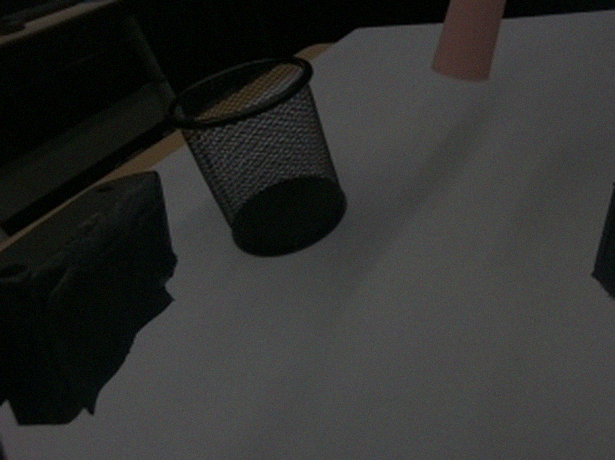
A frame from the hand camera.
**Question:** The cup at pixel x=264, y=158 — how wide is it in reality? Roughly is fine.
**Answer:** about 8 cm

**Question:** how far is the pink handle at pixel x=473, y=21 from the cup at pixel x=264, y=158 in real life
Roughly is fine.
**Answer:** about 13 cm

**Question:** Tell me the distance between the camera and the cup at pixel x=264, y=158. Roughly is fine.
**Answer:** about 26 cm

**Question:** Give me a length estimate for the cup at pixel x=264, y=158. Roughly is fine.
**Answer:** about 13 cm

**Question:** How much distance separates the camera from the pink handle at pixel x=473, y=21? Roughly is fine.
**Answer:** about 22 cm

